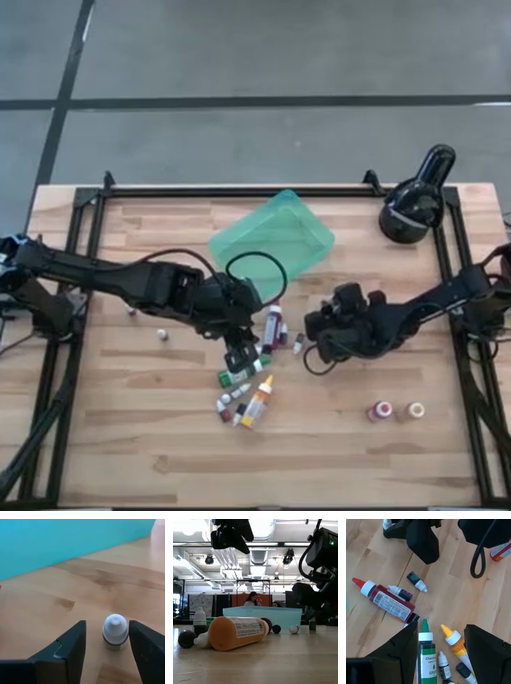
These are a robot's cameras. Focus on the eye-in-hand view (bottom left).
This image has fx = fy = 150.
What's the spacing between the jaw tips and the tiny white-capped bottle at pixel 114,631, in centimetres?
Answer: 0.4 cm
